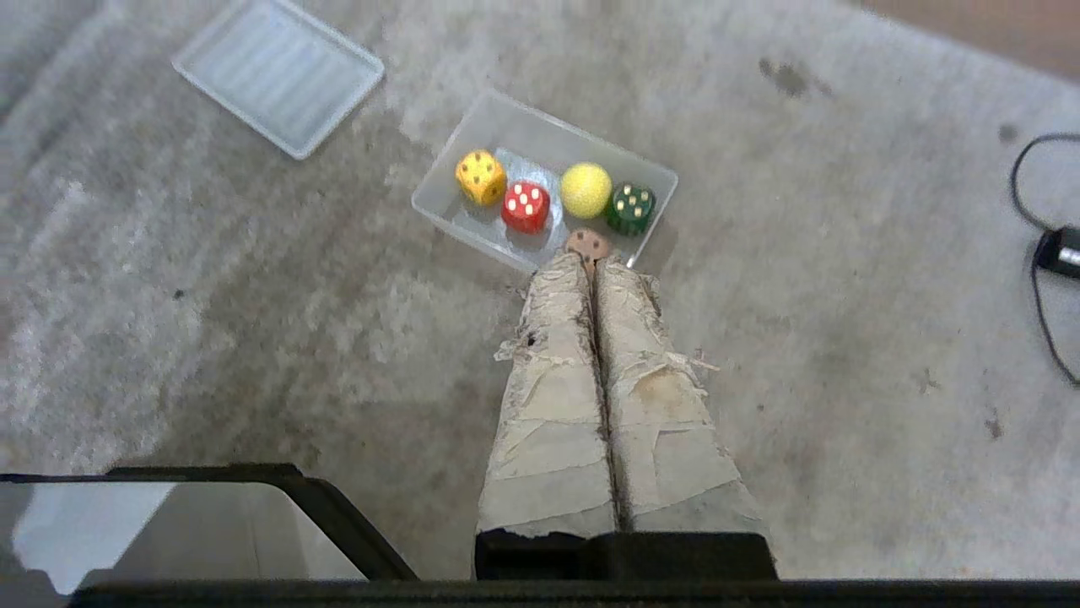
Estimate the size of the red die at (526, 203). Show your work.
Actual span ~ 5.9 cm
Edge pixels: (518, 231), (533, 183)
Span in the image = sqrt((533 - 518)**2 + (231 - 183)**2) = 50 px
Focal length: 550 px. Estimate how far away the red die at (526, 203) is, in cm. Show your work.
Distance = focal length * actual span / span in the image = 550 * 5.9 / 50 = 64.9 cm
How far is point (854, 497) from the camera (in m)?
0.590
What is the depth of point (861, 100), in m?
0.711
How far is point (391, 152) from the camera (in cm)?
73.0
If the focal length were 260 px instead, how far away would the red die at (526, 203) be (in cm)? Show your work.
Distance = focal length * actual span / span in the image = 260 * 5.9 / 50 = 30.7 cm
